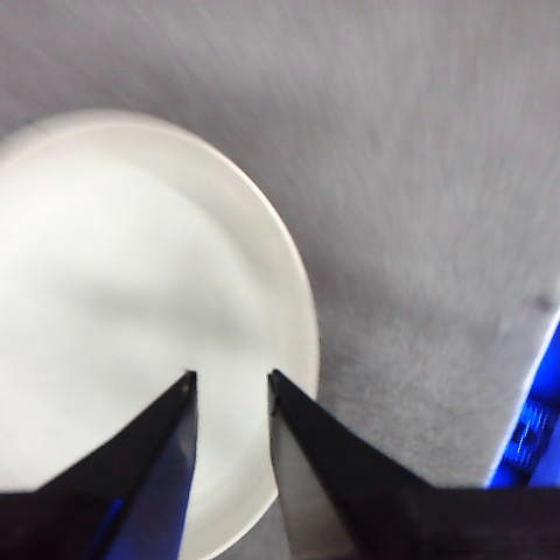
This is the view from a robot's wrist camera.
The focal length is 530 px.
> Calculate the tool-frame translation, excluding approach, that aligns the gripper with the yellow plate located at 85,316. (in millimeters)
72 millimeters left, 36 millimeters down
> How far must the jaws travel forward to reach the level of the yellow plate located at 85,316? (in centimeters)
12.2 centimeters
